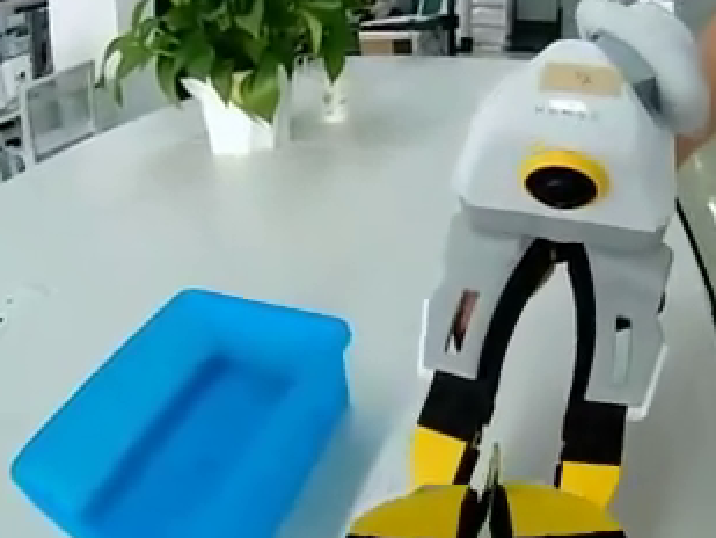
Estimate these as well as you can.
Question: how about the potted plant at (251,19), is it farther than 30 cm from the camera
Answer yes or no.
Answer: Yes

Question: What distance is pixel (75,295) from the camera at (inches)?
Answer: Approximately 16.2 in

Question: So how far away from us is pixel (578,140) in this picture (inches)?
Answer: Approximately 4.9 in

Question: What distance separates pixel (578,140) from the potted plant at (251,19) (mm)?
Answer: Approximately 519 mm

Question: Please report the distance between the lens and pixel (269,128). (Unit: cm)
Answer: Approximately 71.6 cm

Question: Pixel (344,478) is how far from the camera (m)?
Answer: Approximately 0.231 m

